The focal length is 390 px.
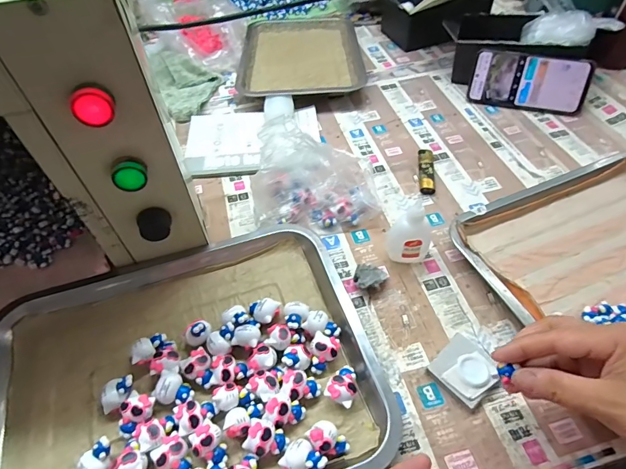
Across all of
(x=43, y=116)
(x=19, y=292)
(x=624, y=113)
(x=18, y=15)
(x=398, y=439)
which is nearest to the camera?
(x=18, y=15)

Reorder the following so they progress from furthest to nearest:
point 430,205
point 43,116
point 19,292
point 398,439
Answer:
point 430,205 > point 19,292 > point 398,439 > point 43,116

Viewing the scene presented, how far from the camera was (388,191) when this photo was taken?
0.513 meters

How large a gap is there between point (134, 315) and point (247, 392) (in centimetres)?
14.8

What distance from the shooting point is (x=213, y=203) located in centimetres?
50.3

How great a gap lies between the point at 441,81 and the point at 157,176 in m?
0.515

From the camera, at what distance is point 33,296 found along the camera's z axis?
0.387 meters

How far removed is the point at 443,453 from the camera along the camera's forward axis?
12.60 inches

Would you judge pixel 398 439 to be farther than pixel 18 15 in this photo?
Yes

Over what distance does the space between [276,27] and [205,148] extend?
1.233ft

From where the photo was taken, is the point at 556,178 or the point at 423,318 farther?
the point at 556,178

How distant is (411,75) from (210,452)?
2.059 feet

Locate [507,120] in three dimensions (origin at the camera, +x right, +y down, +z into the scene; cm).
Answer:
(29.0, -17.0, 58.8)

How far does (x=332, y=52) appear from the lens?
2.329 ft

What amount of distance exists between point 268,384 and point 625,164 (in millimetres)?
514

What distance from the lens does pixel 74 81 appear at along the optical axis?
27.3 cm

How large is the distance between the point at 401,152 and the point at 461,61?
200mm

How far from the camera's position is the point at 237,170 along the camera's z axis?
1.763ft

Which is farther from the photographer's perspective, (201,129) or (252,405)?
(201,129)

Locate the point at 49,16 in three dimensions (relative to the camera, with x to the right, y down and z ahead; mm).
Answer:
(-163, -135, 239)

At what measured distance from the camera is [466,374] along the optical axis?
34.7 cm

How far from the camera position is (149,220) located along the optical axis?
37.2 cm

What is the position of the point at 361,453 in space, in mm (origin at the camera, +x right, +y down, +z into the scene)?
(39, 175, 313)
